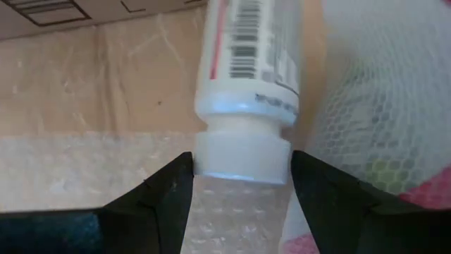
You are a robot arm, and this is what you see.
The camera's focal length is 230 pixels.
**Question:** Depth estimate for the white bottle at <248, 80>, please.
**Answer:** around 9.1 cm

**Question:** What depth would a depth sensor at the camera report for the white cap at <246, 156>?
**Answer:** around 9.0 cm

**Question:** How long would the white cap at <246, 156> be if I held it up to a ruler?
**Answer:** around 4.1 cm

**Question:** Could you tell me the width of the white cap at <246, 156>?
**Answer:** around 1.9 cm

